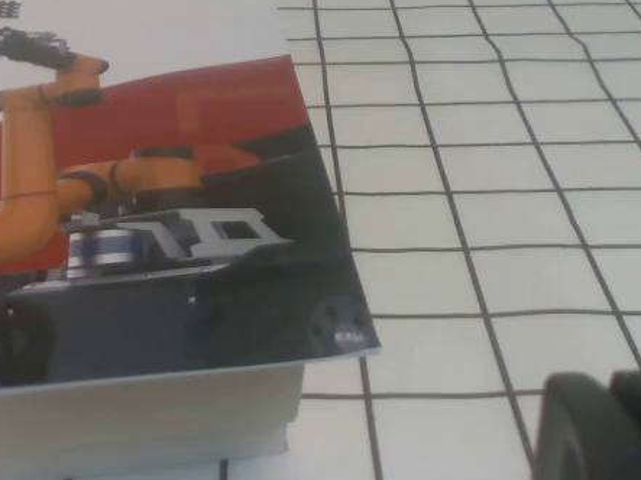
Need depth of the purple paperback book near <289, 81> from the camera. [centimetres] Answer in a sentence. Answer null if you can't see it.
null
what's the real distance point <235, 237> to point <170, 304>
[centimetres] Tell me briefly.
Estimated: 3.6 centimeters.
